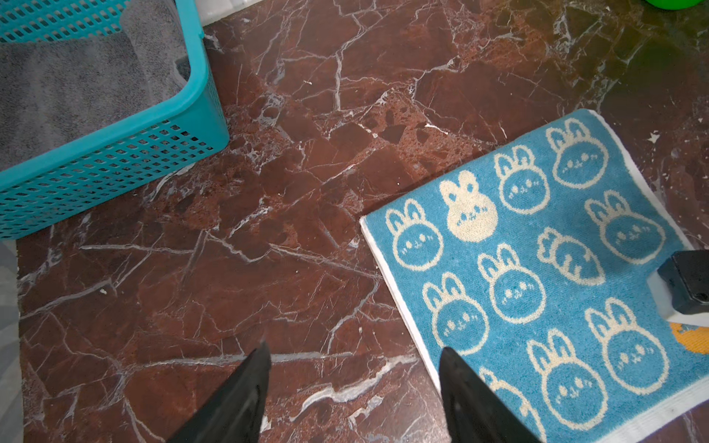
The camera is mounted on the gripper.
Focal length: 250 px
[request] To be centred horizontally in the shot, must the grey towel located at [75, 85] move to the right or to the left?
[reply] right
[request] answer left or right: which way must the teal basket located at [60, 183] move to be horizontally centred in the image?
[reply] right
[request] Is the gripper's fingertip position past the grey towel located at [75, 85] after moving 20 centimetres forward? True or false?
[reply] false
